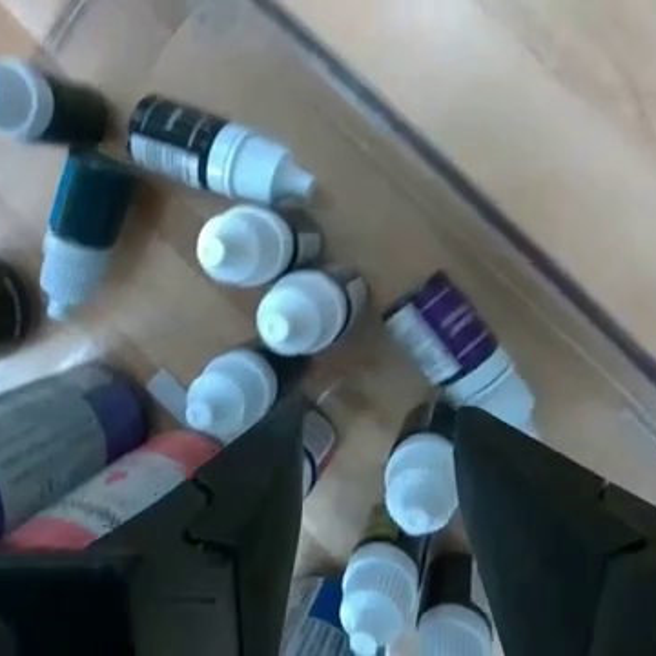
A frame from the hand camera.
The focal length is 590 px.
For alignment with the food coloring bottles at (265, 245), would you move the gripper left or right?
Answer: left
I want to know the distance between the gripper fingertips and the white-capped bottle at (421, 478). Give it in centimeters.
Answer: 2.1
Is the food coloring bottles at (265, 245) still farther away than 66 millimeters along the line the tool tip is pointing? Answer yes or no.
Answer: no
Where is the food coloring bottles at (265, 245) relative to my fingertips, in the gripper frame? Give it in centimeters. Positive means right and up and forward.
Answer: -2.6, 3.0, 2.9
